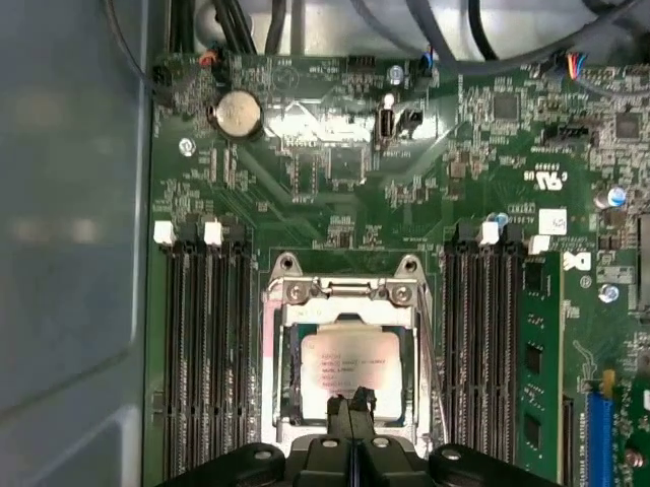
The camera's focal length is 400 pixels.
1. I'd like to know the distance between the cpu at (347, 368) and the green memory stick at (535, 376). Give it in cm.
About 7.8 cm.
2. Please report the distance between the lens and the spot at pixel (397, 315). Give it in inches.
Roughly 7.0 in.
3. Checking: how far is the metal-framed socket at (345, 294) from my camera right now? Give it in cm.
Its depth is about 17.8 cm.
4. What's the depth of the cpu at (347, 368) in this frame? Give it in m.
The camera is 0.174 m from the cpu at (347, 368).
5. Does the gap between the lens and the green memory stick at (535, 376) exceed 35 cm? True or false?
false
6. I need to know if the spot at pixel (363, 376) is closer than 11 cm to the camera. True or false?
false
